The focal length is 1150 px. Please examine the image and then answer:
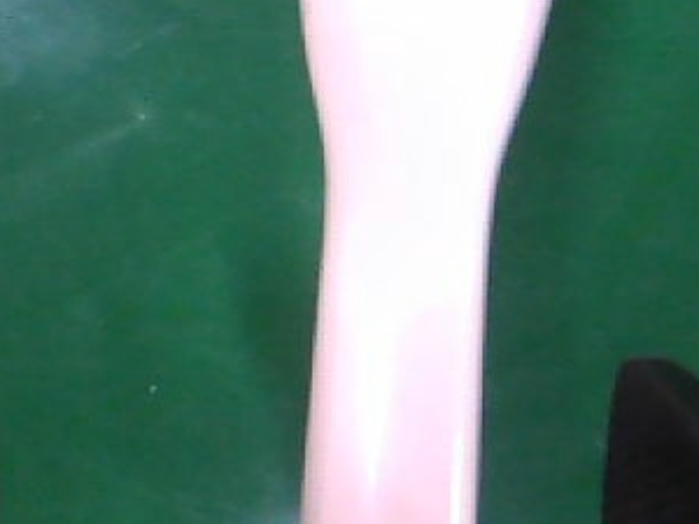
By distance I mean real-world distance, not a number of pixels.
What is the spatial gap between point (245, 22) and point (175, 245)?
47mm

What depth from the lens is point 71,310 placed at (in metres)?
0.230

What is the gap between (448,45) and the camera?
0.163m

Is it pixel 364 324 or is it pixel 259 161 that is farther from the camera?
pixel 259 161

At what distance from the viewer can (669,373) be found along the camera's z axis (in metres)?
0.118

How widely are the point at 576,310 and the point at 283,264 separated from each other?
0.061 metres

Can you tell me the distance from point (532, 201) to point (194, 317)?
0.072 metres

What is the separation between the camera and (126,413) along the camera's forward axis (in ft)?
0.777

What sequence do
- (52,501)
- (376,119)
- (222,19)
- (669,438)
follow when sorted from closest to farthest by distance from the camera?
(669,438) < (376,119) < (222,19) < (52,501)

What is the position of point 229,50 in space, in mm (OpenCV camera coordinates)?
(-23, -41, 219)

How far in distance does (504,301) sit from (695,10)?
69mm

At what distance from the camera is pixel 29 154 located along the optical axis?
0.221m

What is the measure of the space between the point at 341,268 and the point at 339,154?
1.7 centimetres

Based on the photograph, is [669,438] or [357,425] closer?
[669,438]

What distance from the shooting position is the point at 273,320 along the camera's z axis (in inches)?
9.24

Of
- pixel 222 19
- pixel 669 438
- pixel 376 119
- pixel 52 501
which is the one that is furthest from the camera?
pixel 52 501

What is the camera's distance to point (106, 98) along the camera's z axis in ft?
0.721

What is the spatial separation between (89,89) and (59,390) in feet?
0.202

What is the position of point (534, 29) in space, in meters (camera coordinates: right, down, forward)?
(0.027, -0.034, 0.170)

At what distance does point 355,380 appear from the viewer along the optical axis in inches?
6.59

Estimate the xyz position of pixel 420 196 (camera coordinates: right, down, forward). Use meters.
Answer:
(0.010, -0.009, 0.165)

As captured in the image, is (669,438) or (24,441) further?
(24,441)

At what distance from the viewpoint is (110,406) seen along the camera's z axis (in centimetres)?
23.6
